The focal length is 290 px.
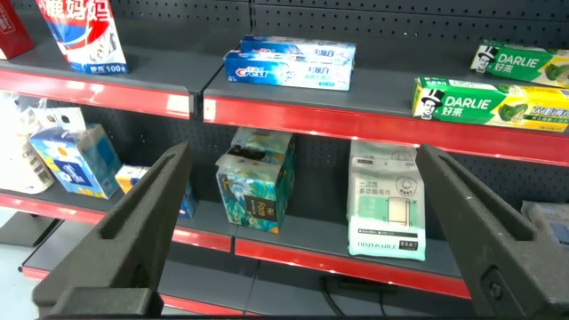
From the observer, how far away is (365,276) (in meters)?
0.68

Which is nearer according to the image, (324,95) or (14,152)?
(324,95)

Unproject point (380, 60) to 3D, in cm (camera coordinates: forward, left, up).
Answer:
(53.8, -17.7, 19.4)

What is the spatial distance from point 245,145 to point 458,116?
42.2 centimetres

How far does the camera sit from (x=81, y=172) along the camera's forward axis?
716 mm

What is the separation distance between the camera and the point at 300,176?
2.834 feet

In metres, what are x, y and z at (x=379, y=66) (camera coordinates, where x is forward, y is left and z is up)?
(0.522, -0.168, 0.178)

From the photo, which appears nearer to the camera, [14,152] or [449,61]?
[449,61]

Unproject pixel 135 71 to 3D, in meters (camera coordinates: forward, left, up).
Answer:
(0.490, 0.253, 0.159)

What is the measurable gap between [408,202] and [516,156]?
310mm

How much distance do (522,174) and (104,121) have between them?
1210mm

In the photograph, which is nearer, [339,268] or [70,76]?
[70,76]

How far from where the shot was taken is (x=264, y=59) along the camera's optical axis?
0.45 metres

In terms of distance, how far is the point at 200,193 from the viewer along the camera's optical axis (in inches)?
31.43

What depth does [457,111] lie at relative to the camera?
39.1cm

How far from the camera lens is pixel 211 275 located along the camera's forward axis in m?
0.99

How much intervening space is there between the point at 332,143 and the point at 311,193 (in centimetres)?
15.3

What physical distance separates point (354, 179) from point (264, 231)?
0.25 meters

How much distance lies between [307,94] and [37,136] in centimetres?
67.5

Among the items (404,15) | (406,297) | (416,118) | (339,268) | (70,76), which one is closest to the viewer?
(416,118)

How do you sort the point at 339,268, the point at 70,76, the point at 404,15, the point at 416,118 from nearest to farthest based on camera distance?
the point at 416,118 < the point at 70,76 < the point at 404,15 < the point at 339,268

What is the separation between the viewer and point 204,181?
82.8 cm

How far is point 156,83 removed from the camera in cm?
45.9
